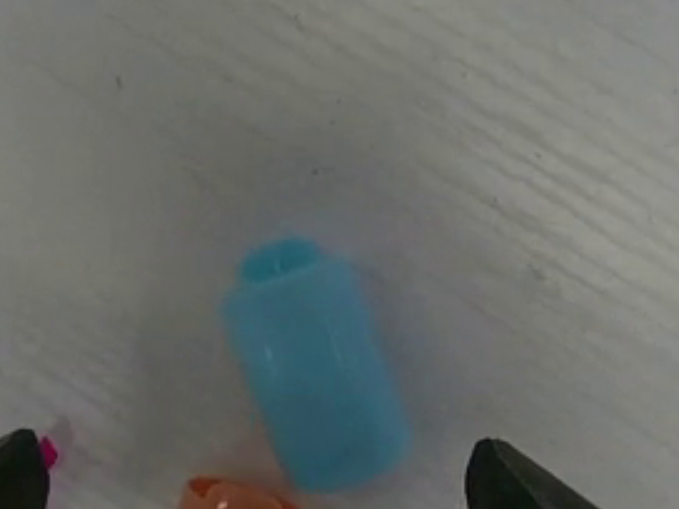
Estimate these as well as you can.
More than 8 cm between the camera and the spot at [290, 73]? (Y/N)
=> Y
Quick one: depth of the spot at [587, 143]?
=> Its depth is about 18.0 cm.
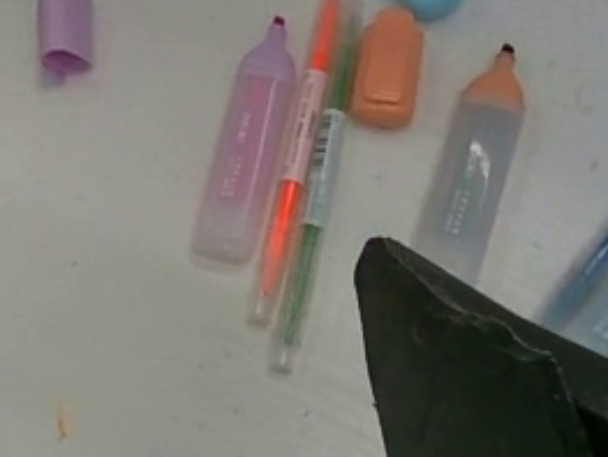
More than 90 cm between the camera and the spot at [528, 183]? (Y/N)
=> N
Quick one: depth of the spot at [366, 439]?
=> Its depth is about 32.3 cm.
